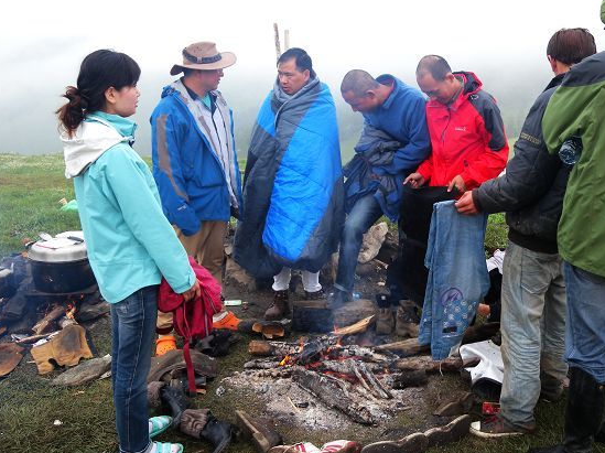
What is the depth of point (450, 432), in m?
3.670
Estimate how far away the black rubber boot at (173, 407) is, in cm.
415.6
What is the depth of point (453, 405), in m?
3.996
